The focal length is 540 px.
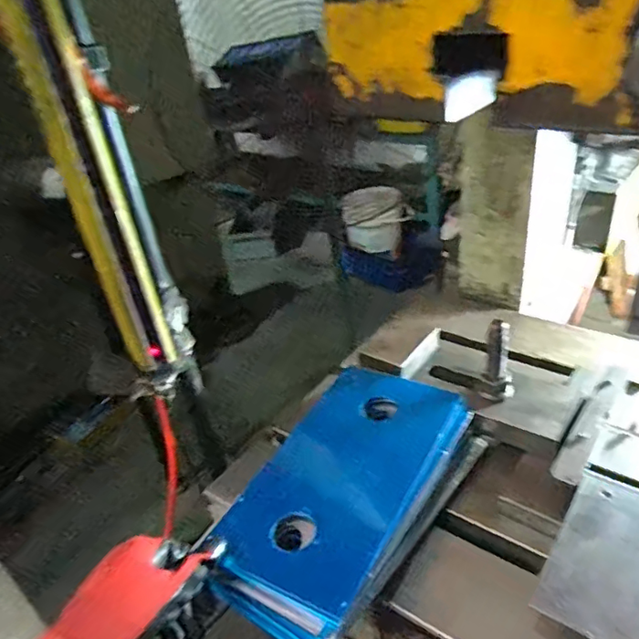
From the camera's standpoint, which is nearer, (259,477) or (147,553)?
(147,553)

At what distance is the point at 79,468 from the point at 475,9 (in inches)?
35.70

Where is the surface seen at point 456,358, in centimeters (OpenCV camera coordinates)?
(17.7, 5.0, 68.7)

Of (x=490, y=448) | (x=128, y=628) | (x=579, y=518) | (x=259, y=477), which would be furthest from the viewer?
(x=490, y=448)

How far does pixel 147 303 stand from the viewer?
1.717 ft

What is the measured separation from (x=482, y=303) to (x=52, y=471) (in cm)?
77.5

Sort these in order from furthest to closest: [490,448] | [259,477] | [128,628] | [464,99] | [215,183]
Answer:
[215,183]
[490,448]
[259,477]
[128,628]
[464,99]

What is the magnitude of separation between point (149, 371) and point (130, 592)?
0.755 ft

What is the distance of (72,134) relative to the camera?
1.462 feet

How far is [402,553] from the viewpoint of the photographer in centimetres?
49.8

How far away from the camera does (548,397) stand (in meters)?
0.605

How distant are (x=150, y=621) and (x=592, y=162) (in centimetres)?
103.3

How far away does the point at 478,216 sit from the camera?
0.829 metres

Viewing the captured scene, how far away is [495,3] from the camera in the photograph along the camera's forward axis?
252 millimetres

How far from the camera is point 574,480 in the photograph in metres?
0.494

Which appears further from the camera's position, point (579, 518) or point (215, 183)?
point (215, 183)

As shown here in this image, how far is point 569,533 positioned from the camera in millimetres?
450

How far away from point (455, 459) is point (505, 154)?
1.431ft

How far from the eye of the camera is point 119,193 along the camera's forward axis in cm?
49.0

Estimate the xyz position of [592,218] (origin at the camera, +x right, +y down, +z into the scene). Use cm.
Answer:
(55.2, -20.3, 108.0)

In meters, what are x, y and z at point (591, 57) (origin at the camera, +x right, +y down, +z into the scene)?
(0.120, -0.115, 0.239)

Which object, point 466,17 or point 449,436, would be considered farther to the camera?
point 449,436

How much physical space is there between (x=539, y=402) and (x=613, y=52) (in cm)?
44.3
